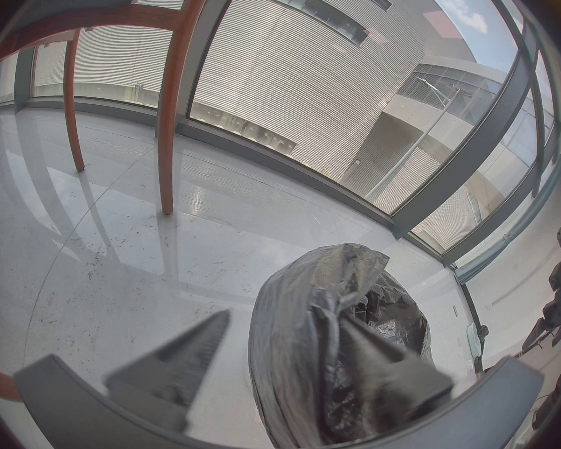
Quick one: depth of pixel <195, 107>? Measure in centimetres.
The depth is 57.8 cm.
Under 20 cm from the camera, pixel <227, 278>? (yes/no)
No.
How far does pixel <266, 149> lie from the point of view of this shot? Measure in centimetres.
Around 74.0 cm.
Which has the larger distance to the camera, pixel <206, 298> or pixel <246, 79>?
Pixel <246, 79> is further.
